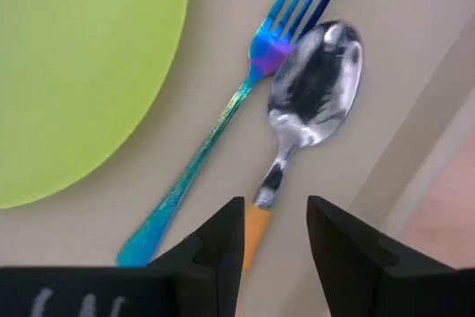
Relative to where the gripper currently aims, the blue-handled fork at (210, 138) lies 0.031 meters to the left and 0.010 meters up.
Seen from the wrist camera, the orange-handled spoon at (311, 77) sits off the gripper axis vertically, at 0.043 meters up.
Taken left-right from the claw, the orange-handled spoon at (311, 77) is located 0.022 meters to the right.
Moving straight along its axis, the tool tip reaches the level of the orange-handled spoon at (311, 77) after 0.056 meters.
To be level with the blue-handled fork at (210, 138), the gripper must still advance 0.058 meters.
